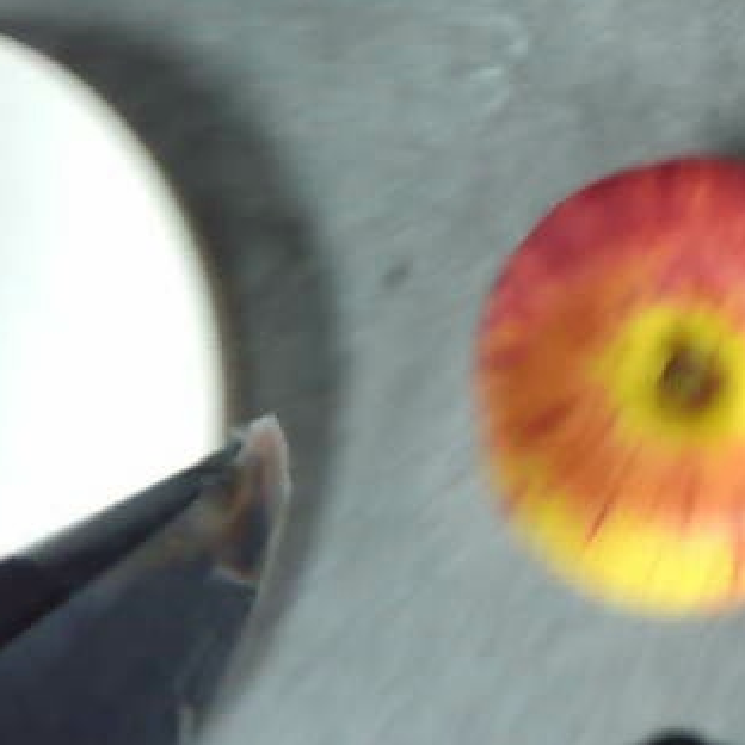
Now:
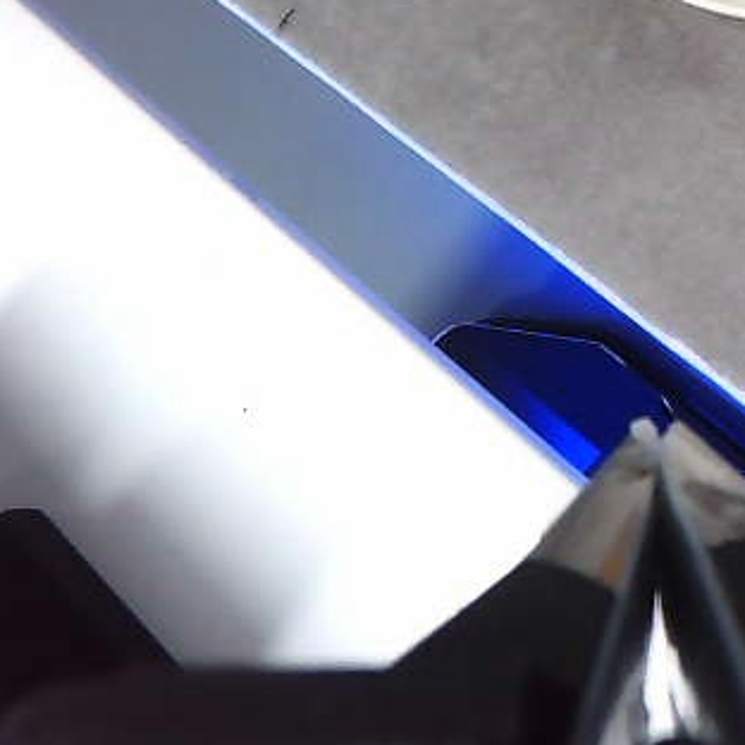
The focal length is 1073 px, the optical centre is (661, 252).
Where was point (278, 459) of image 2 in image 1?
out of view
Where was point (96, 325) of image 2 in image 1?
out of view
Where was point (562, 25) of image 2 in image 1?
out of view
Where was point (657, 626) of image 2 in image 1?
moved
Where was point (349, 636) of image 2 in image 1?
out of view
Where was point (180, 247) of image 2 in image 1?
out of view
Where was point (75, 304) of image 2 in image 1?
out of view
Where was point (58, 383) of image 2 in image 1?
out of view
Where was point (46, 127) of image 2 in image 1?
out of view
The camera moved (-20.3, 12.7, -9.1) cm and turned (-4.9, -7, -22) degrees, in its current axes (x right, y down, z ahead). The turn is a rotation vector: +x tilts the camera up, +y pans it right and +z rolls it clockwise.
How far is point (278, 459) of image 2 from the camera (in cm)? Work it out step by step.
Match in image 1: out of view, so can't triangulate
Depth ≈ 35.9 cm
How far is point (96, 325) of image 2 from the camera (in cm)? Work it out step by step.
Match in image 1: out of view, so can't triangulate
Depth ≈ 38.4 cm
